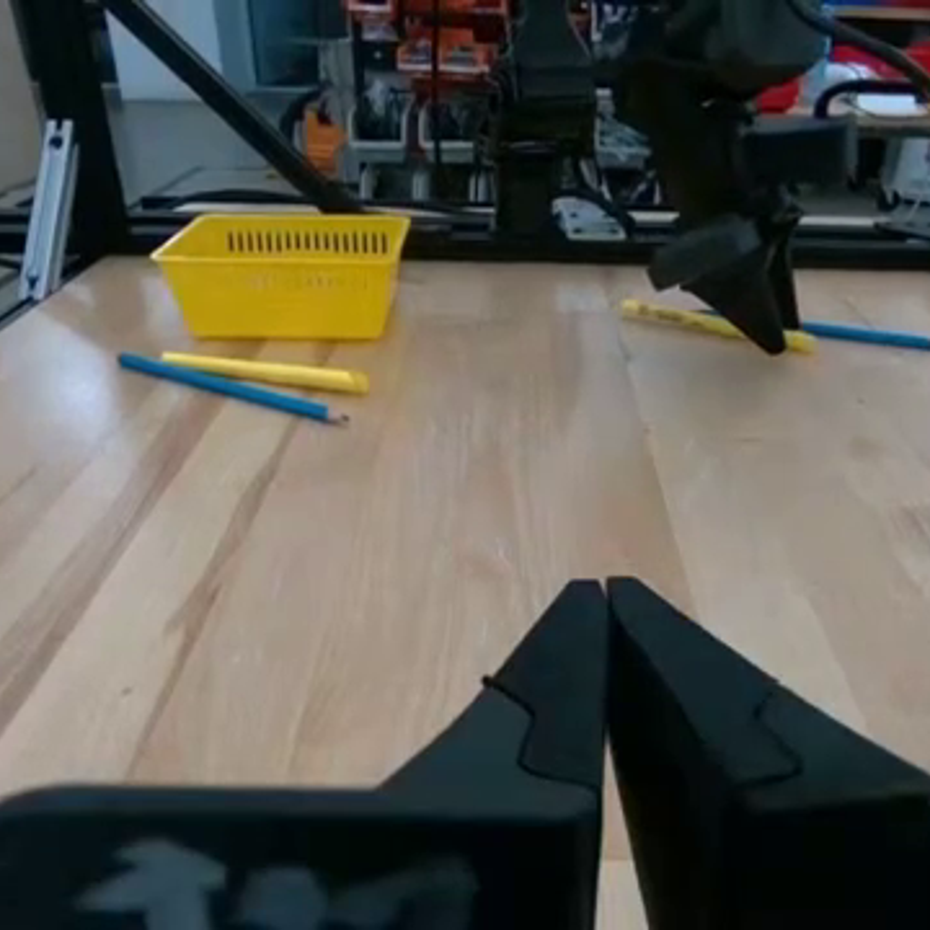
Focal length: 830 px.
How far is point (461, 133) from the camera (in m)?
2.26
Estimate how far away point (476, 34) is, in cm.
225.2
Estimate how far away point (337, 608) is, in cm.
32.0
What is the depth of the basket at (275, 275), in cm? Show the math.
True span ≈ 14.3 cm
Edges: (166, 276), (396, 276)
Apparent span = 396 − 166 = 230 px
Distance = focal length × true span / apparent span = 830 × 14.3 / 230 = 51.6 cm
